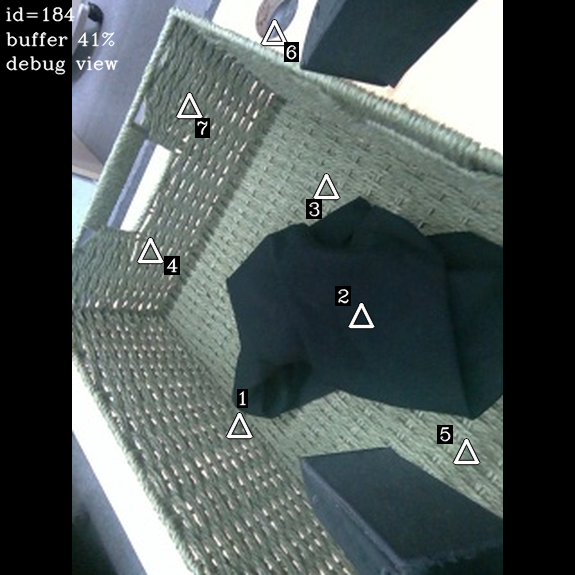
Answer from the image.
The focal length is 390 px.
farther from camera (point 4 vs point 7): Point 4.
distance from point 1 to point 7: 10.5 inches.
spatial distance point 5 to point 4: 12.1 inches.
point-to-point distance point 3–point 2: 5.4 inches.
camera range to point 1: 13.2 inches.
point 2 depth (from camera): 8.8 inches.
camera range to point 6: 14.8 inches.
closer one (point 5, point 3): Point 5.
